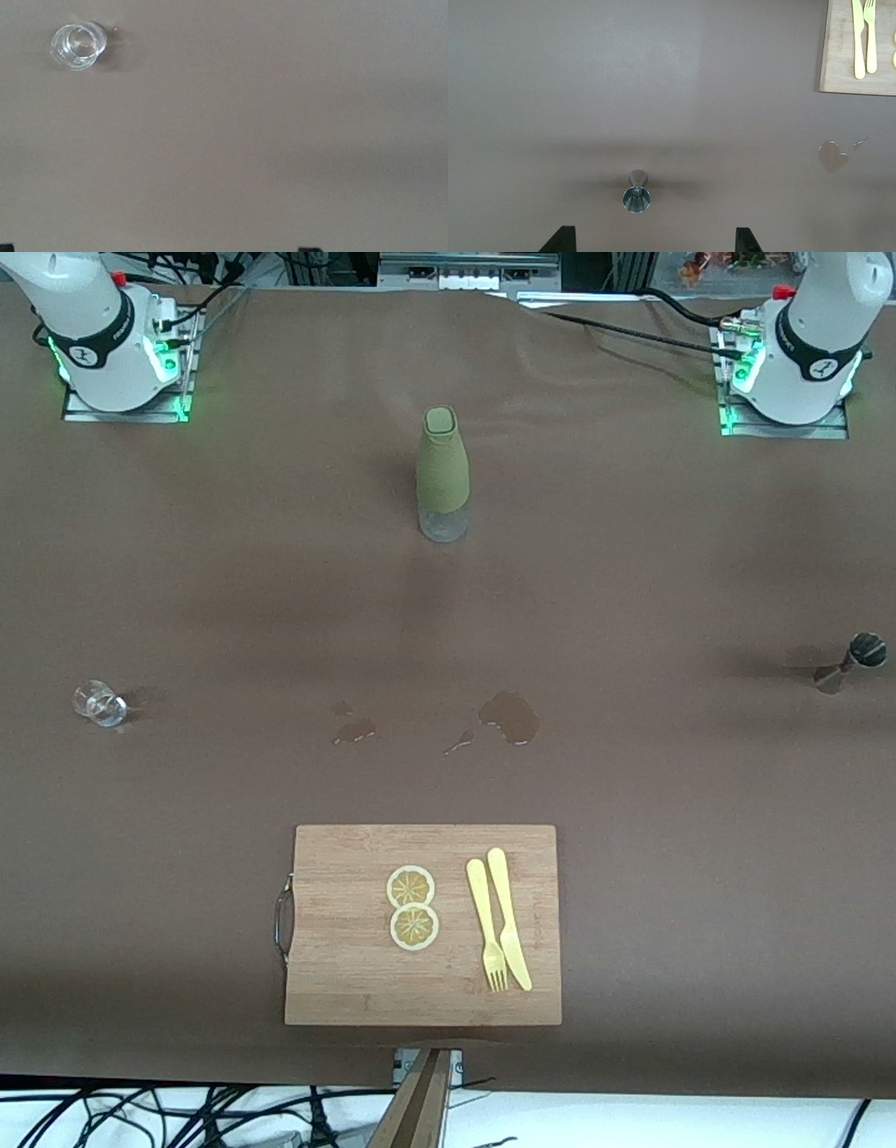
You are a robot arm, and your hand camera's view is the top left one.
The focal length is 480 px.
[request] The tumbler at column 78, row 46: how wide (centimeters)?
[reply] 6.7 cm
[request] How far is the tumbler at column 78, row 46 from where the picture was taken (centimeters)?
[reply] The tumbler at column 78, row 46 sits about 55.4 cm away.
